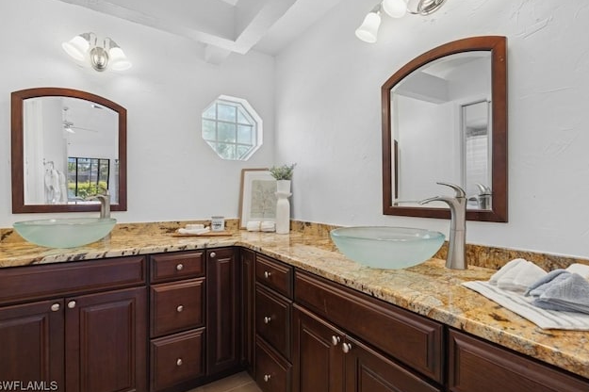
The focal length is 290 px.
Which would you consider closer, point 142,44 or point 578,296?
point 578,296

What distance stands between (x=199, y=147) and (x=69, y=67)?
96cm

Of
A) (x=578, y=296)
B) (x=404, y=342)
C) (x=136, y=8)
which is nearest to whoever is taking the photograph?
(x=578, y=296)

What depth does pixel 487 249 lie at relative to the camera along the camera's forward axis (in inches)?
47.5

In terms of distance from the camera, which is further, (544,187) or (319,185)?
(319,185)

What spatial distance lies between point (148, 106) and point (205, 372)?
1.89 metres

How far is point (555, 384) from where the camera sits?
1.89 ft

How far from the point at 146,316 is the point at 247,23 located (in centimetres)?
188

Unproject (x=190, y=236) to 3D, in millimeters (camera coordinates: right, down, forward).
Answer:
(-749, 290, 2067)

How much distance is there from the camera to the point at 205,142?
2.41 m

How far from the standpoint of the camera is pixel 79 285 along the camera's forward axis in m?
1.45

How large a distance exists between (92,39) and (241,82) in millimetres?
1098

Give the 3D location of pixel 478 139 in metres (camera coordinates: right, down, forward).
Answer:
(0.80, -0.24, 1.25)

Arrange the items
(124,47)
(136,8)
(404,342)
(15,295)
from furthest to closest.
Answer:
1. (124,47)
2. (136,8)
3. (15,295)
4. (404,342)

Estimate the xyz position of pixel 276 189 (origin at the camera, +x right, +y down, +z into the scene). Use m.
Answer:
(-0.16, -0.05, 2.48)

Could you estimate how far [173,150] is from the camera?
7.43 ft

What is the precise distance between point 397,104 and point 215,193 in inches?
62.5

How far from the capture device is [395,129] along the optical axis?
161 cm

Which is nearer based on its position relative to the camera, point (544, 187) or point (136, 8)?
point (544, 187)

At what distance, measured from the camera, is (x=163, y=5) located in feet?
5.69

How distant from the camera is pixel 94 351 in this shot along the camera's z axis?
1.49 metres

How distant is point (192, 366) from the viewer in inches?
68.5

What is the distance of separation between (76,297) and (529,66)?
2.27 m
